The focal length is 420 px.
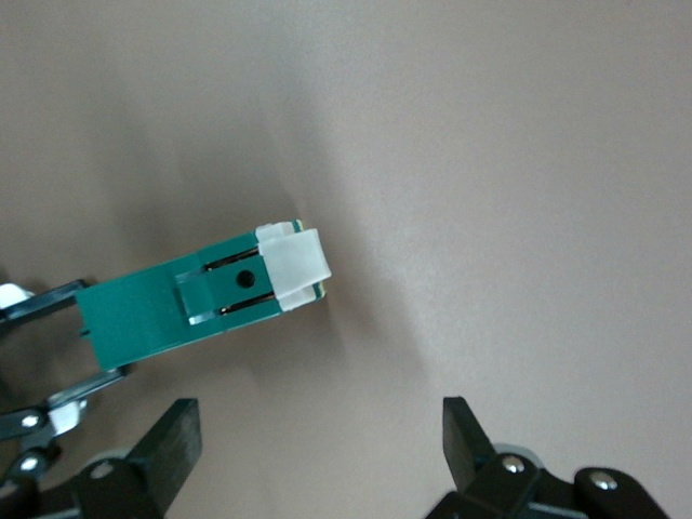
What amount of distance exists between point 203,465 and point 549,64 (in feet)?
1.011

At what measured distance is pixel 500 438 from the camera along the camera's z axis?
24.6 centimetres

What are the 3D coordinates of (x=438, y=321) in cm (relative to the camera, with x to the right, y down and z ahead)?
(5.2, 3.5, 24.3)

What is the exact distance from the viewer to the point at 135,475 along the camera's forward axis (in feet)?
0.366

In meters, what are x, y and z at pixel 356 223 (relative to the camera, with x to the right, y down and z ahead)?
(0.004, -0.022, 0.241)

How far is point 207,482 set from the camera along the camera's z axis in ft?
0.802

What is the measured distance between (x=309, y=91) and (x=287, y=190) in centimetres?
5.8

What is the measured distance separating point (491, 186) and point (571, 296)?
0.080 m

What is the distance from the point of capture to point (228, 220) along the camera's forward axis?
0.239m

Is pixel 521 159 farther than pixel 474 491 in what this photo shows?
Yes

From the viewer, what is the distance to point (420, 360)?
24.4cm

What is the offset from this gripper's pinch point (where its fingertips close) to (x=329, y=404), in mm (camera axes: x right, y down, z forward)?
(-1, 24, 80)

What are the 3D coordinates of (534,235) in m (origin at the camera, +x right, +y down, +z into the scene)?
(0.108, -0.015, 0.242)

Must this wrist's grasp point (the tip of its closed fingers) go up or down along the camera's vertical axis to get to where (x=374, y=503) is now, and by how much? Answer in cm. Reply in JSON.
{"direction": "down", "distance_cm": 8.4}

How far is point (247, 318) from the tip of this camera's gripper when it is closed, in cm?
5.8

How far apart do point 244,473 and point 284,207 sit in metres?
0.158

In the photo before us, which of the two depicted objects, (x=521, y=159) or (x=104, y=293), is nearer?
(x=104, y=293)

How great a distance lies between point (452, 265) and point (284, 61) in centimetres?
15.1

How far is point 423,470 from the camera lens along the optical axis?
0.246 meters

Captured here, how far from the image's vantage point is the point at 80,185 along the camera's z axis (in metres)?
0.238

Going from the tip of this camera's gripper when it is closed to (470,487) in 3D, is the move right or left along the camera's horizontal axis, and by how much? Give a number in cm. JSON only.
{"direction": "right", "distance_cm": 3.9}

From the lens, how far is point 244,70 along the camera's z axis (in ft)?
0.777

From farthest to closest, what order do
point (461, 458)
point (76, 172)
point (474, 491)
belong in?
point (76, 172) > point (461, 458) > point (474, 491)

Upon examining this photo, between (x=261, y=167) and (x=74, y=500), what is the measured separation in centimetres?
17.9

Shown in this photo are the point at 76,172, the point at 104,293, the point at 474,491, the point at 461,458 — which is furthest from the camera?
the point at 76,172

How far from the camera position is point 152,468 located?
0.116 meters

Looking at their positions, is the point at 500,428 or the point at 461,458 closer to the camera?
the point at 461,458
